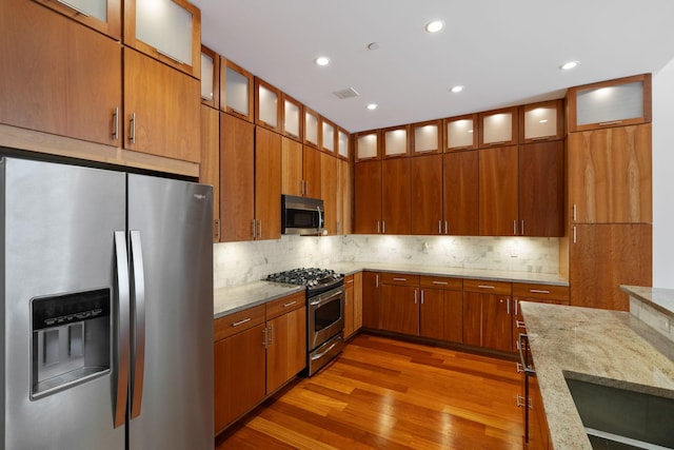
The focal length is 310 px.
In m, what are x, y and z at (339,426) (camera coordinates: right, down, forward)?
(0.02, 1.56, 2.36)

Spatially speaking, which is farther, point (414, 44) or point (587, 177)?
point (587, 177)

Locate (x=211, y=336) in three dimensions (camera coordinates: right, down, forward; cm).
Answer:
(-73, 65, 177)

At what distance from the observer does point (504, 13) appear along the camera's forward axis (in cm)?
196

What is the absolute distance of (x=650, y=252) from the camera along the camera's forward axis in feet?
9.36

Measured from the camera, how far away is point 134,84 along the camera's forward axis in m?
1.56

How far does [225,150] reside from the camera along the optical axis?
8.28 feet

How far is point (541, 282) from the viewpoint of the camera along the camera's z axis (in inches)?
130

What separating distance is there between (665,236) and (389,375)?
3144 mm

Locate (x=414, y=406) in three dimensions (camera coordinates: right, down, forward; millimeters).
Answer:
(664, 1553, 2617)

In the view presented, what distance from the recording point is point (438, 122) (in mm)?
4082

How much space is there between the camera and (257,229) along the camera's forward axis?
282cm

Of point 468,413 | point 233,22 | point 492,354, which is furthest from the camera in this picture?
point 492,354

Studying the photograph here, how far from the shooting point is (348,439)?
2.21 m

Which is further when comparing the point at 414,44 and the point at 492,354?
the point at 492,354

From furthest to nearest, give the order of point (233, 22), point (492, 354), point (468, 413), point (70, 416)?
1. point (492, 354)
2. point (468, 413)
3. point (233, 22)
4. point (70, 416)

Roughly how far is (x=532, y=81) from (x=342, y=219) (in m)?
2.68

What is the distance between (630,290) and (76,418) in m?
3.07

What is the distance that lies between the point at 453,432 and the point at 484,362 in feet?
4.79

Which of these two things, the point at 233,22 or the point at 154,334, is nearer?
the point at 154,334

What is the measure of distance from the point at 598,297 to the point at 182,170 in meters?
3.87

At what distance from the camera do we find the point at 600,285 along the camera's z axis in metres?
3.02

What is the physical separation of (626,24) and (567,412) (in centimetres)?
257
